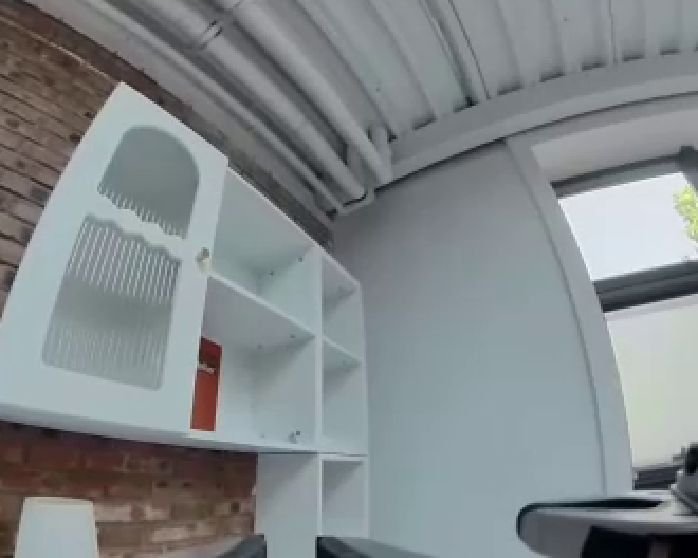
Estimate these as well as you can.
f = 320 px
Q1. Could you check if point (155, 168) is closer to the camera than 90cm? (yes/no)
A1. Yes

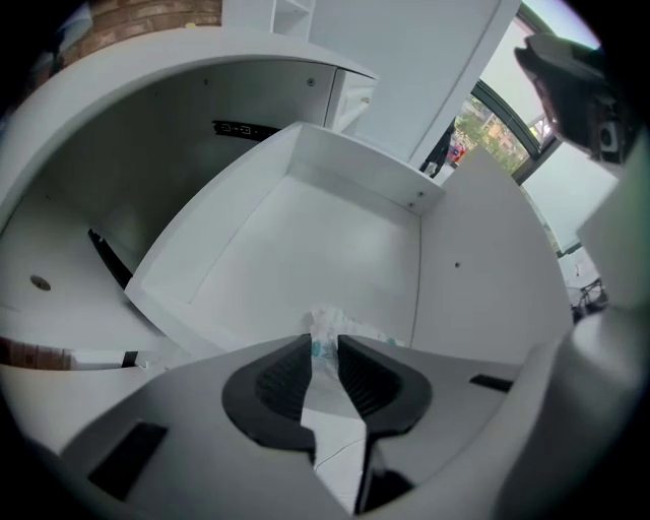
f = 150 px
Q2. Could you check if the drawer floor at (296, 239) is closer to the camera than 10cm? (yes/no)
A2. No

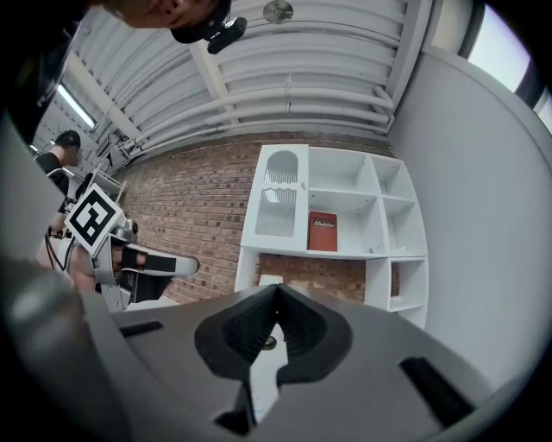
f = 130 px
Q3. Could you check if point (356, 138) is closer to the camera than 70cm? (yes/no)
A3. No

